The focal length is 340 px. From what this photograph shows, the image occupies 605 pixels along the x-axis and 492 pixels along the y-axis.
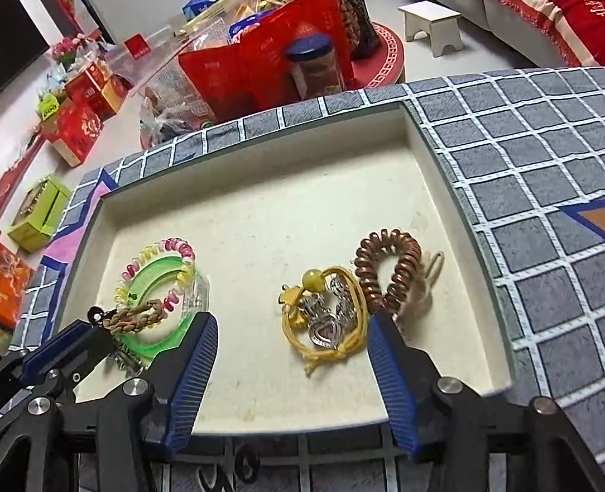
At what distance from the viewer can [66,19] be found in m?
2.17

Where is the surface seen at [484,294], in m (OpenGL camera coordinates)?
(0.090, -0.025, -0.152)

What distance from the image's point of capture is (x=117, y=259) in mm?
285

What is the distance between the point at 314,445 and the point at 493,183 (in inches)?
7.97

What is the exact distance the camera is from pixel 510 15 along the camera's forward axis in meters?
0.84

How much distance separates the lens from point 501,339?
0.437 ft

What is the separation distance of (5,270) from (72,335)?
154.6cm

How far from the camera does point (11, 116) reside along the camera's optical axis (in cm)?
164.9

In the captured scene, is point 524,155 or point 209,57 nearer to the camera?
point 524,155

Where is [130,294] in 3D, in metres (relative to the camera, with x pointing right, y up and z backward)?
(-0.124, -0.036, -0.226)

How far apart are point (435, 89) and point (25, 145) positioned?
234.8cm

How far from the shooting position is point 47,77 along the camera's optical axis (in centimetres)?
197.8

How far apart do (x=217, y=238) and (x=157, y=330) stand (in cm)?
8.7

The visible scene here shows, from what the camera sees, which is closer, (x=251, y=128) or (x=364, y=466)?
(x=364, y=466)

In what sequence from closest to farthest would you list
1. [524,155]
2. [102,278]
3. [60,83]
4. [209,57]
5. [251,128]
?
[524,155] < [102,278] < [251,128] < [209,57] < [60,83]

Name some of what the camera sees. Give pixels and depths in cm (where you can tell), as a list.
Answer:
- silver heart pendant [326, 329]: 18.3 cm
- tan braided bracelet [134, 314]
- green bangle [157, 276]
- yellow cord bracelet [299, 338]
- jar [316, 64]: 56.8 cm
- cream tray [255, 237]: 24.6 cm

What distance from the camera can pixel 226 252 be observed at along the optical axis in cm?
24.7

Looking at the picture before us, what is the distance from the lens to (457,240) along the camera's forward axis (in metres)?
0.18
